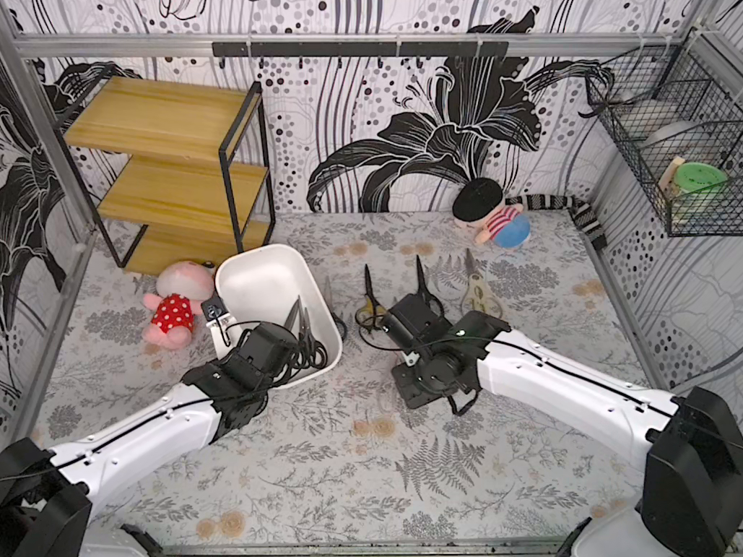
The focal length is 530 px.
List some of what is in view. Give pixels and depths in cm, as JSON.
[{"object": "wooden three tier shelf", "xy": [166, 174], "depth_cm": 106.8}]
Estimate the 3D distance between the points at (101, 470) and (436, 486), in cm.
57.1
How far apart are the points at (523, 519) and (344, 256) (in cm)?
59.6
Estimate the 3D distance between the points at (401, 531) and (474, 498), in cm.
13.0
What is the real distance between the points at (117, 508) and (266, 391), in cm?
36.5
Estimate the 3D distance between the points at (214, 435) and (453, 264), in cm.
71.5
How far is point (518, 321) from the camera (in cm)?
105.1
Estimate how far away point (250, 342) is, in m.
0.668
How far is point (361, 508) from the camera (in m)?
0.829
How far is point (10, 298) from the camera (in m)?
0.975
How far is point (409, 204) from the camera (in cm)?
126.3
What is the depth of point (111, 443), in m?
0.491
